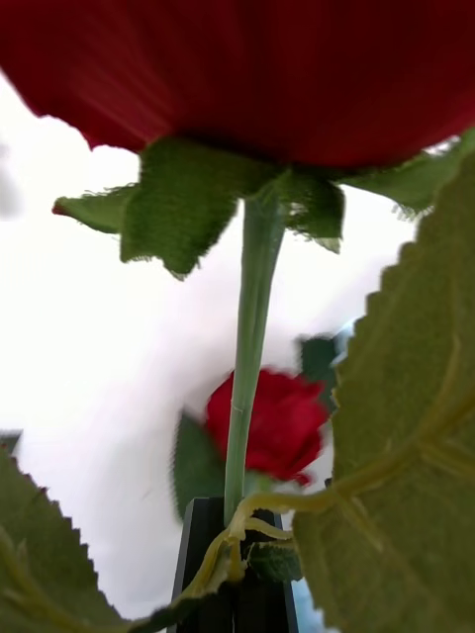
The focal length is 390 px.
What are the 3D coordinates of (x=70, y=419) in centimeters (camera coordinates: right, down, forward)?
(-10.3, 6.5, 24.1)

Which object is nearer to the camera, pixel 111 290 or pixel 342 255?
pixel 111 290

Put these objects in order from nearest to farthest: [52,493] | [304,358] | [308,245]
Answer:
[52,493] < [304,358] < [308,245]

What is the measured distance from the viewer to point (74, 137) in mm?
273

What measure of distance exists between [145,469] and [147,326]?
94 mm

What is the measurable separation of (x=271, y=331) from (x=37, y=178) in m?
0.198

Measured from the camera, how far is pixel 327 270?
0.333 meters

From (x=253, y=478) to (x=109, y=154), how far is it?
0.242 metres

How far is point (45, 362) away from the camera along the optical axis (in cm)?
24.2

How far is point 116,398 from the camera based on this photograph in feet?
0.831

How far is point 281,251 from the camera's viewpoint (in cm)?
32.1

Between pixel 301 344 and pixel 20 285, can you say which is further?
pixel 301 344

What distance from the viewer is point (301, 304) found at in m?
0.317

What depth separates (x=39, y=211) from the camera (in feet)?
0.842

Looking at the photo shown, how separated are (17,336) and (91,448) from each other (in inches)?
3.29

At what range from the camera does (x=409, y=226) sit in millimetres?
377

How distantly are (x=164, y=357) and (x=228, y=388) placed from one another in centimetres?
5.5

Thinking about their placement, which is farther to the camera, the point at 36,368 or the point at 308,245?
the point at 308,245

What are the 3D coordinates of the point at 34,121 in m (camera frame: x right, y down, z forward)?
(-0.139, -0.135, 0.265)

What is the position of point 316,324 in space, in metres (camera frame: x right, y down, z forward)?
(0.066, 0.007, 0.319)

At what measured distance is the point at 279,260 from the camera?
1.045 feet

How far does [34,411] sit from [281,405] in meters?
0.150

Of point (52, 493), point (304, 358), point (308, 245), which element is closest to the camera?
point (52, 493)
